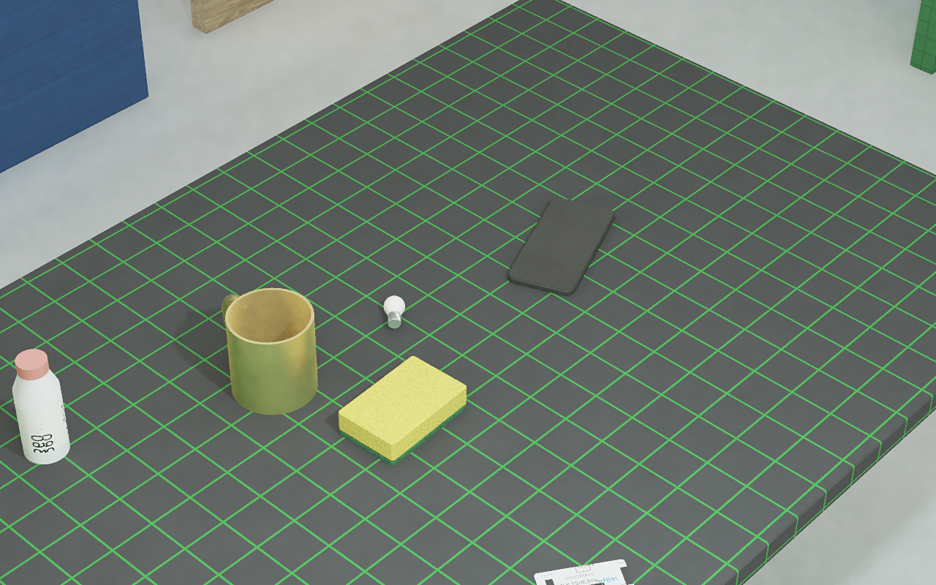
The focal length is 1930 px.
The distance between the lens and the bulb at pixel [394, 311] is 6.7 ft.
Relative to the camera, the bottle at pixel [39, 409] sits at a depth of 6.0 ft.
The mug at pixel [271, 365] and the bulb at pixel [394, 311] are 0.6 ft apart.
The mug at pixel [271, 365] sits 6.2 ft from the camera.
